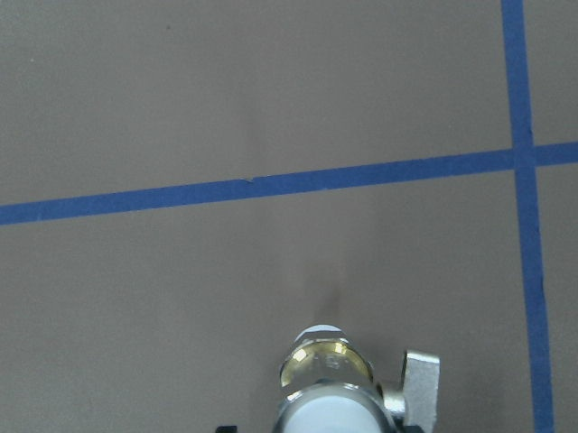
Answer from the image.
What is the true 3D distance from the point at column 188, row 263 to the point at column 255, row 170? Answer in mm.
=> About 58 millimetres.
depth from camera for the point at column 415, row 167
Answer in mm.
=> About 205 millimetres.
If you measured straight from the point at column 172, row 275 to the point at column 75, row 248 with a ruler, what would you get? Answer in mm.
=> About 52 millimetres.
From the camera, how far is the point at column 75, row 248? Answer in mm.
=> About 214 millimetres.
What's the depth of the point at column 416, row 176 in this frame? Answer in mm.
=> About 205 millimetres.
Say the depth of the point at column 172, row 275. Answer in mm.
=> About 213 millimetres.
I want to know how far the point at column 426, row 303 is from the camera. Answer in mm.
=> About 210 millimetres.
